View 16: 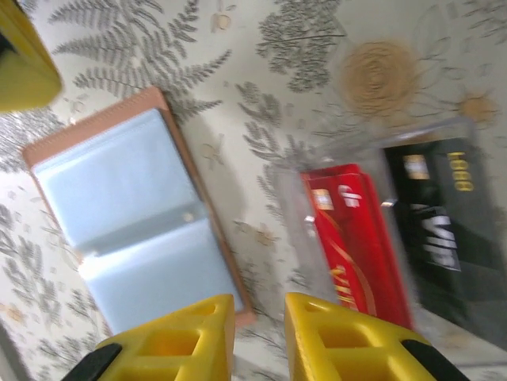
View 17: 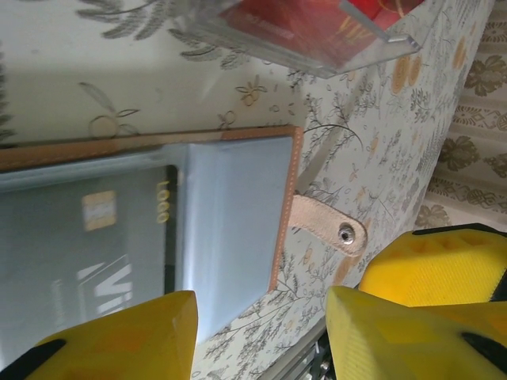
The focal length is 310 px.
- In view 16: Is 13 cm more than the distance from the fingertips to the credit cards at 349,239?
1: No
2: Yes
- 2: Yes
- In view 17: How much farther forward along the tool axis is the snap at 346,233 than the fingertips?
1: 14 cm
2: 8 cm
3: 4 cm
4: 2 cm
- 2: 8 cm
